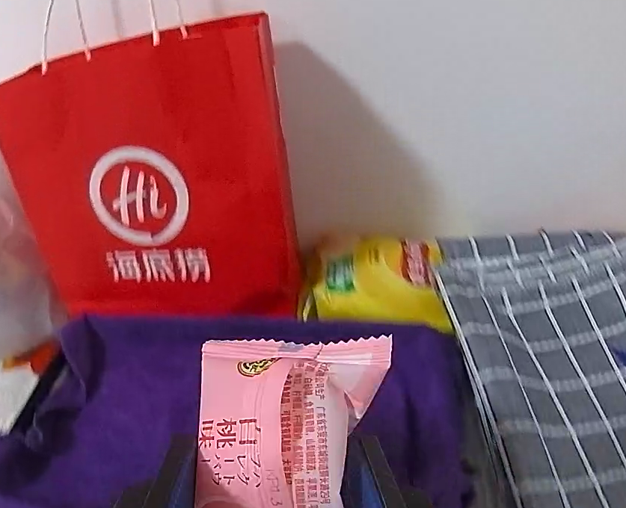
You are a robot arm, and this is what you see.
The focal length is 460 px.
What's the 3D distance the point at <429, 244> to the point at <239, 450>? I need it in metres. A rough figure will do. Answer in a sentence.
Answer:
The estimated distance from the point at <239, 450> to the point at <429, 244> is 0.38 m.
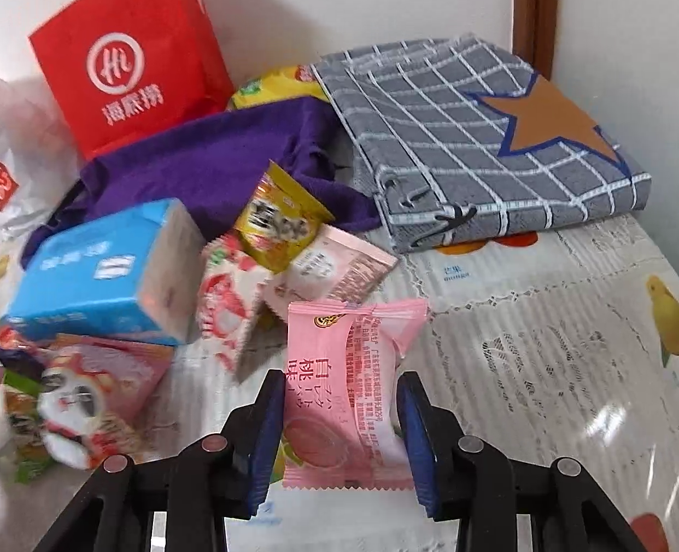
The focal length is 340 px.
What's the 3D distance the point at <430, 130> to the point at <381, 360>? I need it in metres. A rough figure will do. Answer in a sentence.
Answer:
The estimated distance from the point at <381, 360> to the point at <430, 130> is 0.24 m.
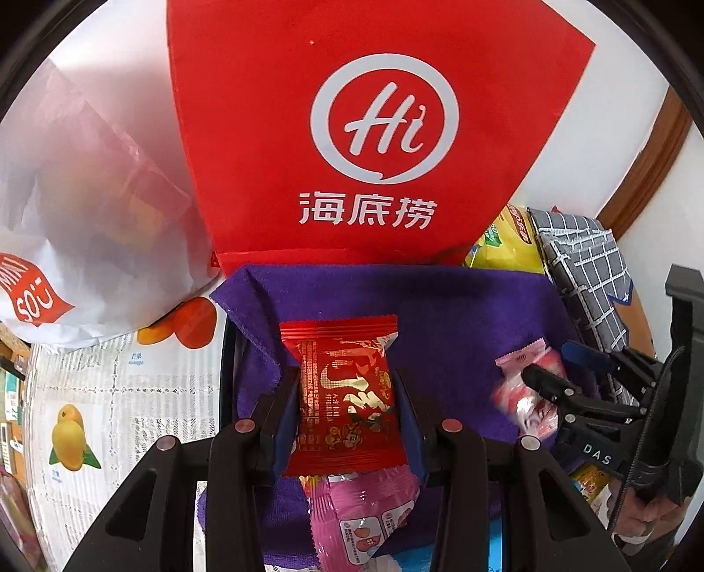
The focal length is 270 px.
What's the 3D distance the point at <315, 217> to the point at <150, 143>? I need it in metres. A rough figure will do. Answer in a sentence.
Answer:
The estimated distance from the point at <150, 143> to the point at <315, 217> is 0.18 m.
